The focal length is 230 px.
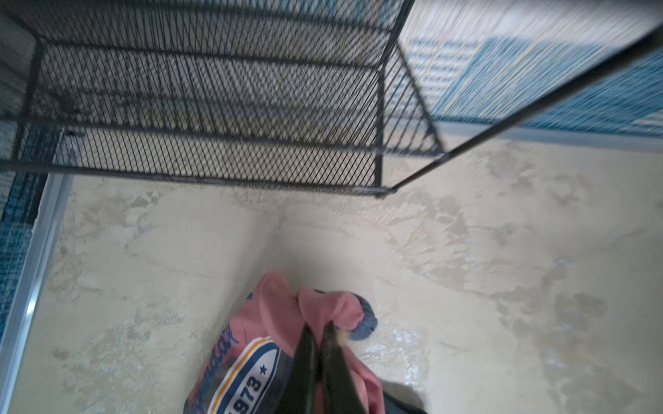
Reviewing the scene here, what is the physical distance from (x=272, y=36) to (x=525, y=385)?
417mm

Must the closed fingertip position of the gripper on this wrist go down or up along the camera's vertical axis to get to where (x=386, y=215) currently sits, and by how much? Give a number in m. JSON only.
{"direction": "up", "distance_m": 0.034}

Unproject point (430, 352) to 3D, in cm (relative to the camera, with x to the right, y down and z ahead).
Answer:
(12.1, 15.5, 25.2)

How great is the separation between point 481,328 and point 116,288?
1.335 feet

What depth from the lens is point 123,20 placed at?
197mm

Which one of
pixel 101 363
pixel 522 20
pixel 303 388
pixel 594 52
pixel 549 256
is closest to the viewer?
pixel 303 388

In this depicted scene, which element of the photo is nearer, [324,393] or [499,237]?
[324,393]

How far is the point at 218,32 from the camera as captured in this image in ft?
0.672

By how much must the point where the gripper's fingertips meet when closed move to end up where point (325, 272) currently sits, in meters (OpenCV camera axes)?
(0.008, 0.026, 0.171)

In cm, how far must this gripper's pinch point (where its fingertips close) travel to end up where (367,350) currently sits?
19.4

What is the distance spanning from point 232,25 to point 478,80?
0.860 ft

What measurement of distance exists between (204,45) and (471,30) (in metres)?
0.243

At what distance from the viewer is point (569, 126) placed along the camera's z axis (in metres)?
0.324

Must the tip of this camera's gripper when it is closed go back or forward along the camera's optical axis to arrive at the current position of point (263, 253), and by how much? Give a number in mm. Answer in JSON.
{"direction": "forward", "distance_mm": 174}

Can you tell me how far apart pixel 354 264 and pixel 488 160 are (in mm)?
213

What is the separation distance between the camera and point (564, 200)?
0.288m

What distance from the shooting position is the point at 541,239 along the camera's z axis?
0.278 m

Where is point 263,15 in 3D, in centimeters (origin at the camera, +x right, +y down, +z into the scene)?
(-4.5, -14.1, 18.9)

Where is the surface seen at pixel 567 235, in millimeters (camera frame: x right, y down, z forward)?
(299, 40, 280)

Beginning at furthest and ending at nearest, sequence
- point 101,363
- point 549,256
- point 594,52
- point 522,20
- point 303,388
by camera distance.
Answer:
point 549,256
point 101,363
point 594,52
point 522,20
point 303,388

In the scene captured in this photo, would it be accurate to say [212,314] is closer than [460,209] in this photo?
Yes

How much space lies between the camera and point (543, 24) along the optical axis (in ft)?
0.655

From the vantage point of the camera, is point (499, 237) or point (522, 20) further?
point (499, 237)

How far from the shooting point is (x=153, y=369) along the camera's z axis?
24.2 cm

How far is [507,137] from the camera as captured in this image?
11.90 inches

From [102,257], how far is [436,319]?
38.3 cm

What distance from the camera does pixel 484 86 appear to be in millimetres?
270
